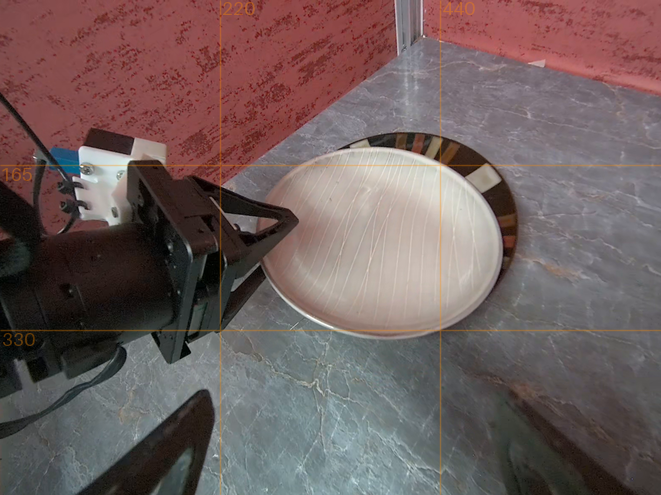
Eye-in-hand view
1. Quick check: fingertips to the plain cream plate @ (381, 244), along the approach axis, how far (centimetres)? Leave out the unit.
17.0
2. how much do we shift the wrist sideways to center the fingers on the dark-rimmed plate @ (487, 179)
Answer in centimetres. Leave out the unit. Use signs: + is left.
-13.8
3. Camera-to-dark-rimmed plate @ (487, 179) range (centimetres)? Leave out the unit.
27.5
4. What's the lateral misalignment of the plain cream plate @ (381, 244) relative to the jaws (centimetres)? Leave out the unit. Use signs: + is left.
-3.4
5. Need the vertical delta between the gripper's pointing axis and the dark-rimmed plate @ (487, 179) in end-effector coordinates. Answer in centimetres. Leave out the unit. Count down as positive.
-1.7
